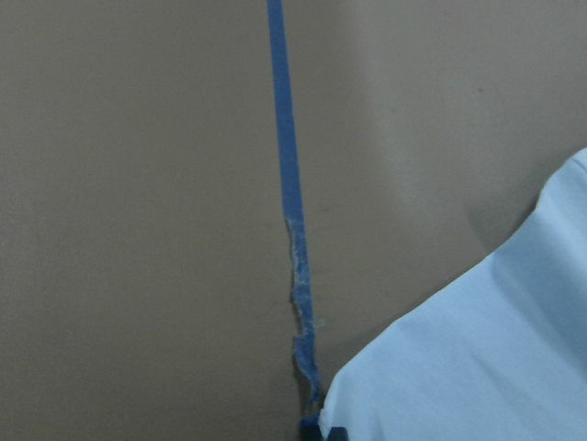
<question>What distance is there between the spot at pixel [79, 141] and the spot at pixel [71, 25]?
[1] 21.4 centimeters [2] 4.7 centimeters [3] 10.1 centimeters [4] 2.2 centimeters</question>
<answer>[3] 10.1 centimeters</answer>
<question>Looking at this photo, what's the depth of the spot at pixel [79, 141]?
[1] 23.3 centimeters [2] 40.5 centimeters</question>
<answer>[1] 23.3 centimeters</answer>
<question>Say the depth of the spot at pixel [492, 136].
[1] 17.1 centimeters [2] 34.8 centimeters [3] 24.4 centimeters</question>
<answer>[3] 24.4 centimeters</answer>
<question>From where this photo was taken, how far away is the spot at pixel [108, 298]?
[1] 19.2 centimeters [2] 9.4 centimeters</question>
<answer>[1] 19.2 centimeters</answer>
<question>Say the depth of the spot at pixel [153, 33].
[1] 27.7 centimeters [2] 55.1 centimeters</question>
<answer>[1] 27.7 centimeters</answer>
